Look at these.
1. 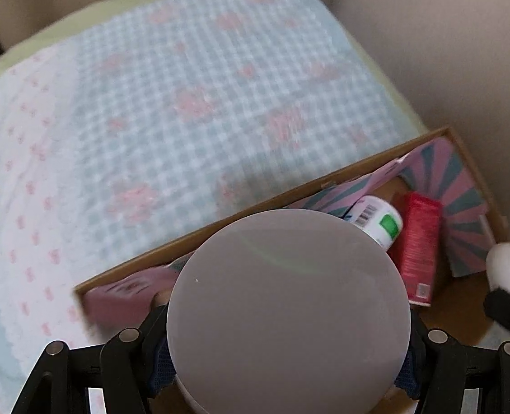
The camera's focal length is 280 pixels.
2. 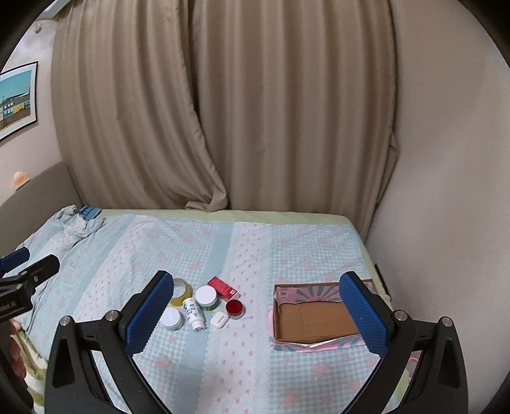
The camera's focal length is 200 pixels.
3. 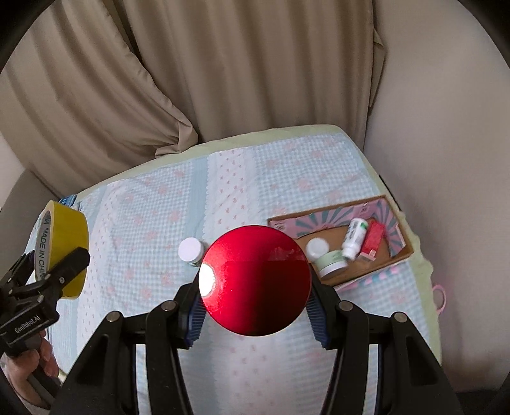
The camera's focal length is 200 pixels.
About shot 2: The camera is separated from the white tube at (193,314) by 50.4 cm.
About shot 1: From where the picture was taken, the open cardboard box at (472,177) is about 18.1 cm away.
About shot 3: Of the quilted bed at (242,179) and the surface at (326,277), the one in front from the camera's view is the surface at (326,277).
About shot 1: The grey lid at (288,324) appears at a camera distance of 7.3 cm.
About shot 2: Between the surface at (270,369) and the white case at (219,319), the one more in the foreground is the surface at (270,369).
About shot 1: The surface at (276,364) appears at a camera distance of 7.0 cm.
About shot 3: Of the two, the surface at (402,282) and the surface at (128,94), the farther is the surface at (128,94).
